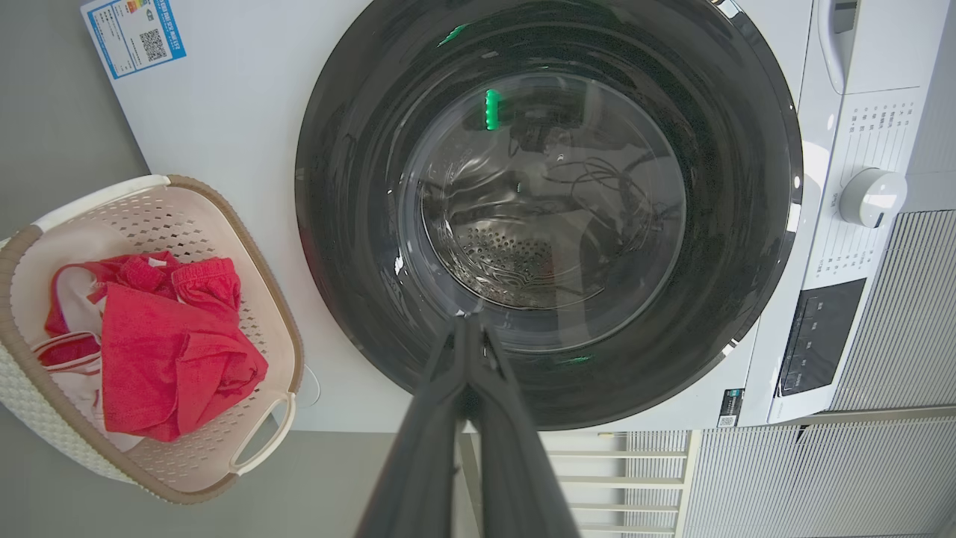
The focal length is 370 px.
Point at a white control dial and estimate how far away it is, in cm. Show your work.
Location: (871, 196)
Opposite edges: (865, 226), (879, 169)
Apparent size = √((879 - 865)² + (226 - 169)²) = 59 px
Physical size ≈ 5.1 cm
Depth = focal length · physical size / apparent size = 370 · 5.1 / 59 = 32.0 cm
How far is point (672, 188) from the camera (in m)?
0.321
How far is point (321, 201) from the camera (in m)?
0.335
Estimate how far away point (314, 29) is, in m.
0.297
